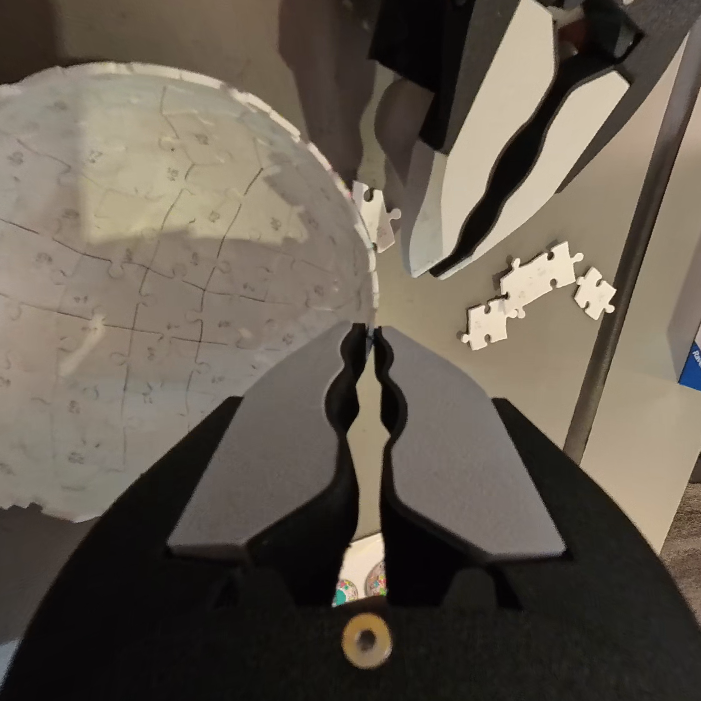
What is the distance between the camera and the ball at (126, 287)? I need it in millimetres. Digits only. 170
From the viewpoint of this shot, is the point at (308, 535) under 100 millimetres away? Yes
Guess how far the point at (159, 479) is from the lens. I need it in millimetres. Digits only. 75
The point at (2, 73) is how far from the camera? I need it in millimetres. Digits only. 159
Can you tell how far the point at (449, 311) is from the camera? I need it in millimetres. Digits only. 243
